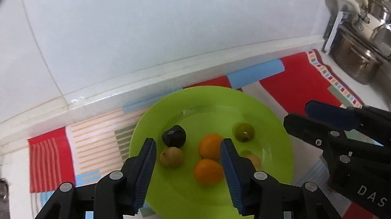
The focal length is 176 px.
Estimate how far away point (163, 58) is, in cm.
26.0
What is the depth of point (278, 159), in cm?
20.5
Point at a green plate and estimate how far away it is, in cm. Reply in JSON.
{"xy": [190, 206], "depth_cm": 16.8}
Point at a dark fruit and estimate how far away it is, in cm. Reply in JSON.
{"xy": [174, 136], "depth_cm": 21.5}
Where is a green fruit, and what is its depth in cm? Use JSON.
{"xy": [245, 131], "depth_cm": 22.4}
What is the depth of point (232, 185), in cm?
8.3
